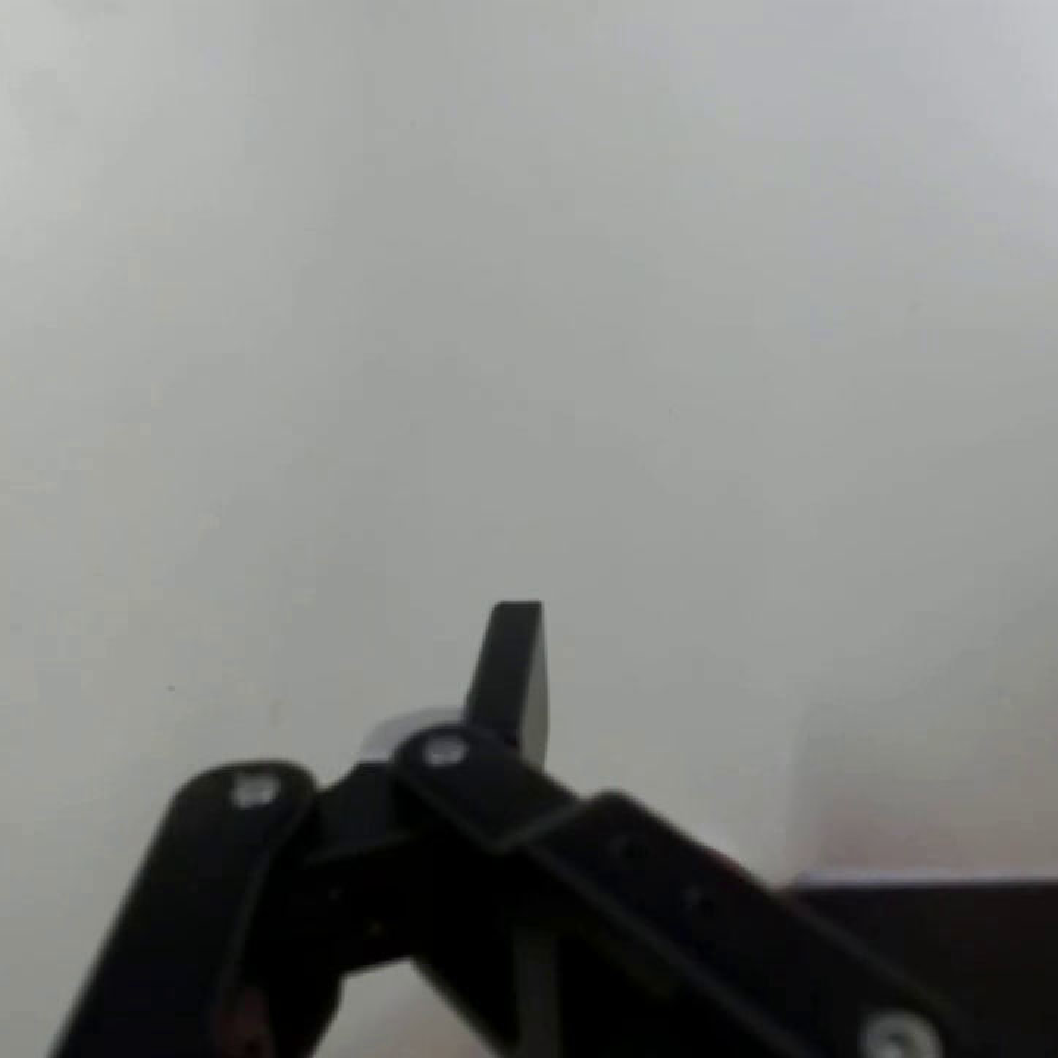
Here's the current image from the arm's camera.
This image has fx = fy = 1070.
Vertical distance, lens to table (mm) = 246
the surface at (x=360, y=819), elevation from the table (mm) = 138
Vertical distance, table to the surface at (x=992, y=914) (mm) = 160
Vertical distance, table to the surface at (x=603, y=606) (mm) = 0
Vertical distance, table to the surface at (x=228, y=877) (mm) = 152
